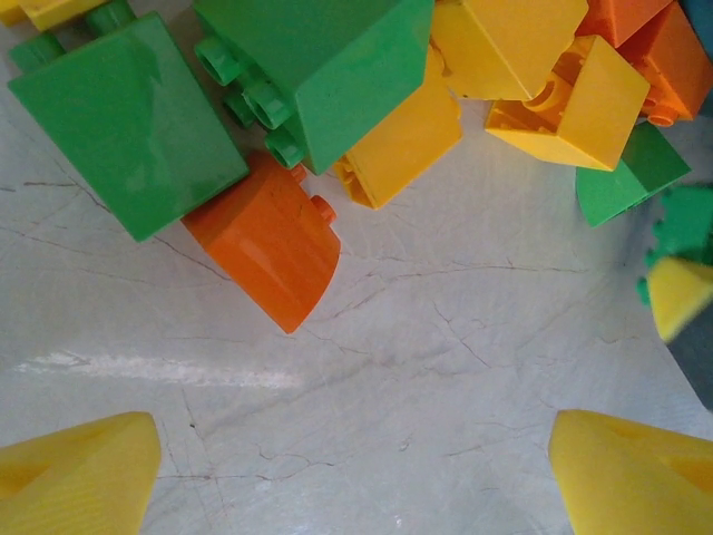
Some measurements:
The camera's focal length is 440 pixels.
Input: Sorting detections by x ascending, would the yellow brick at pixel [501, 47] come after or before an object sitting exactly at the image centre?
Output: After
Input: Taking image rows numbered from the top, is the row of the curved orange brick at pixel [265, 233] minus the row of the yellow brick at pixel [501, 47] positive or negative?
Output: Positive
